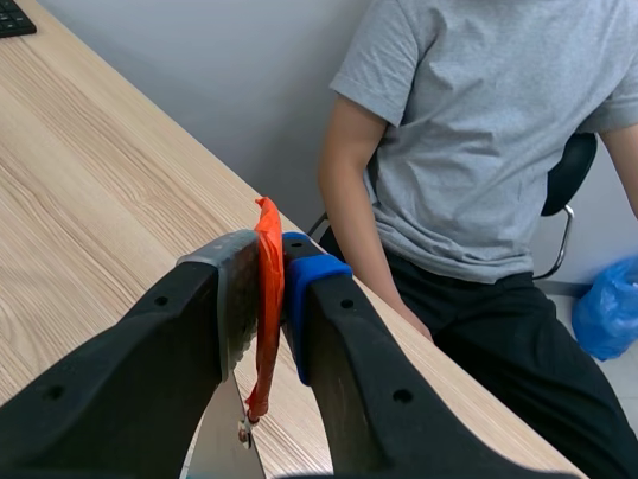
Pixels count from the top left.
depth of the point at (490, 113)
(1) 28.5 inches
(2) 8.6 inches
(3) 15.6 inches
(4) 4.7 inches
(1) 28.5 inches
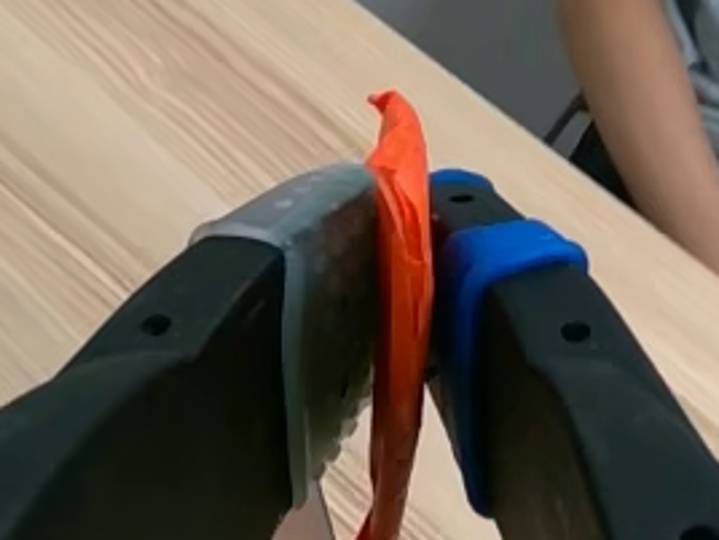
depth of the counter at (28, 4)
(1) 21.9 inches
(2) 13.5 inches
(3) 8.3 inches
(1) 21.9 inches
